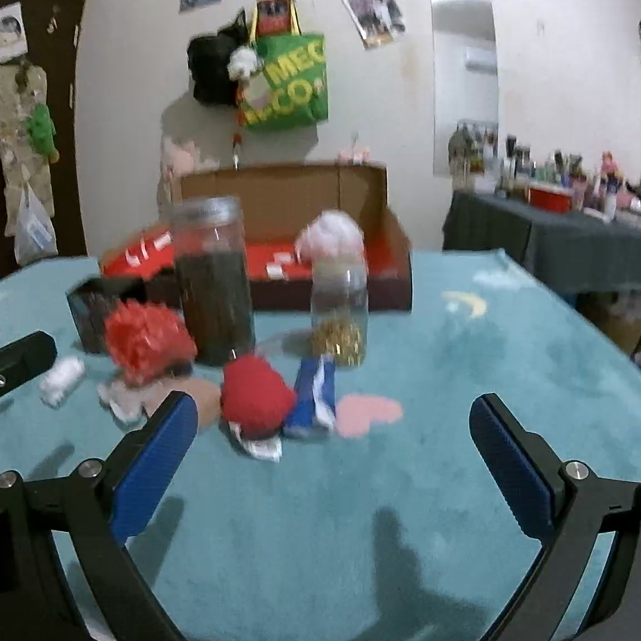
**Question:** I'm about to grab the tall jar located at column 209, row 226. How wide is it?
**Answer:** 5.2 centimeters.

